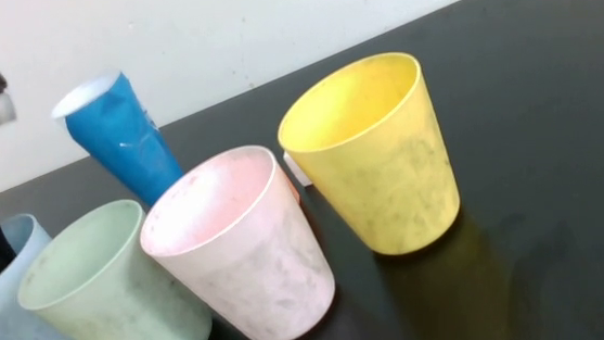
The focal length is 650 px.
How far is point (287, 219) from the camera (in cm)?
29.7
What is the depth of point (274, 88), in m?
0.570
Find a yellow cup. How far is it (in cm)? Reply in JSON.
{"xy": [376, 156], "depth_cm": 28.6}
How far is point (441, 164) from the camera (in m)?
0.315
